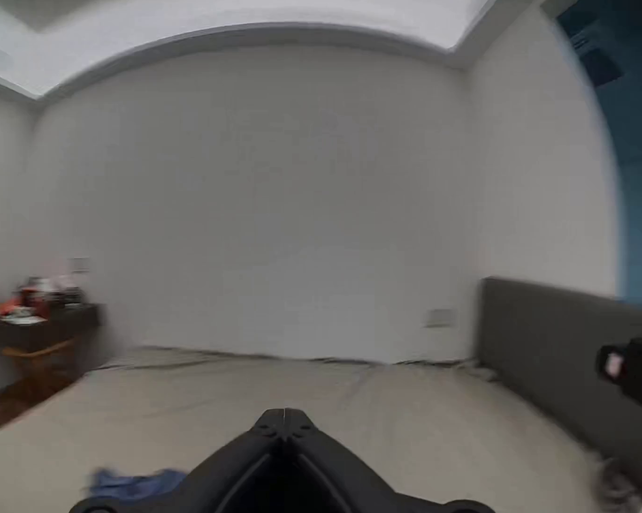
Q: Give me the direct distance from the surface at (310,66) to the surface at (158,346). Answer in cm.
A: 184 centimeters
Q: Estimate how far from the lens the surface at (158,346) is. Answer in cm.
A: 125 centimeters
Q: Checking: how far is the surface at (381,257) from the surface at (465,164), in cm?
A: 79 centimeters
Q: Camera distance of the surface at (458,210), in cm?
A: 140 centimeters
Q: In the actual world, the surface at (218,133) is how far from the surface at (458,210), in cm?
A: 137 centimeters
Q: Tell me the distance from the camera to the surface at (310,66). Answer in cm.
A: 134 centimeters
